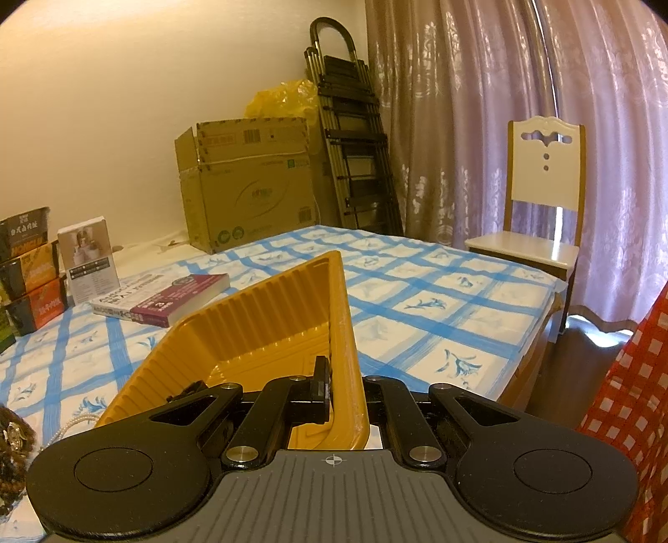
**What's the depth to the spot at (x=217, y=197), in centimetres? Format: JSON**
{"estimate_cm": 83.0}

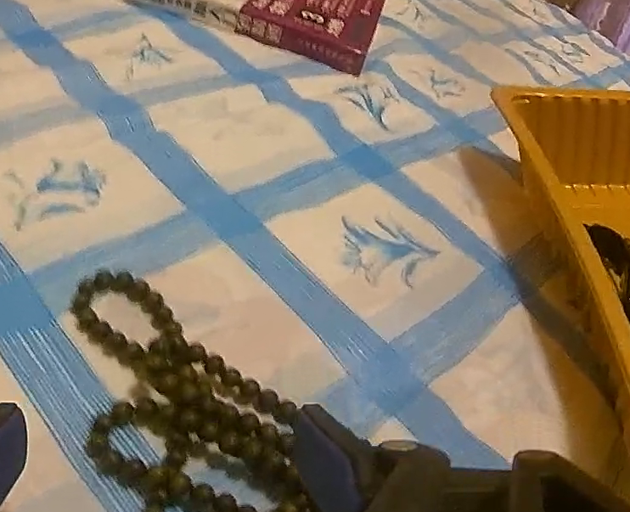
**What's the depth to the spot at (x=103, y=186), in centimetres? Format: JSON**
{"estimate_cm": 29.1}

